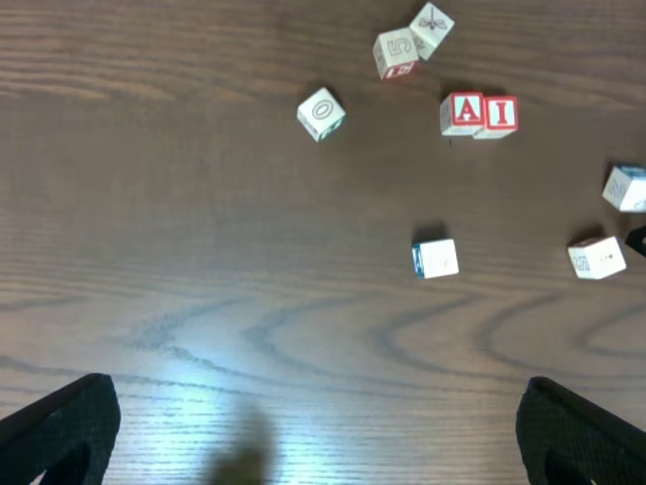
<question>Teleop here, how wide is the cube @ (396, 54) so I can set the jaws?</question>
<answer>About 0.034 m</answer>
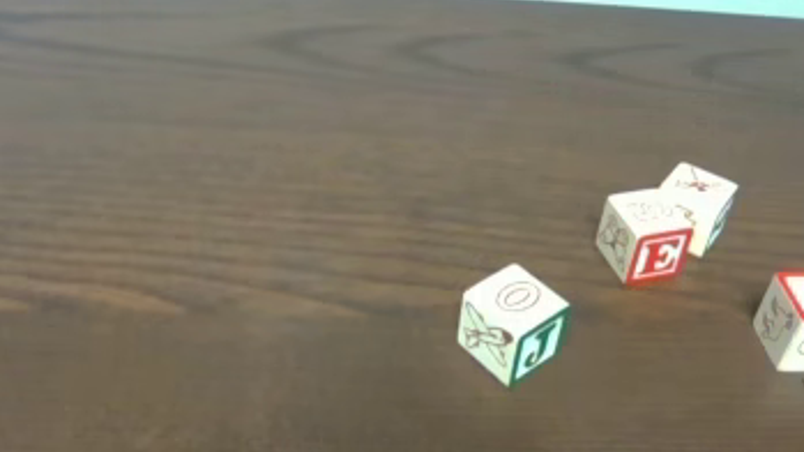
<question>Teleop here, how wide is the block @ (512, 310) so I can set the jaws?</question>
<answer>About 0.043 m</answer>
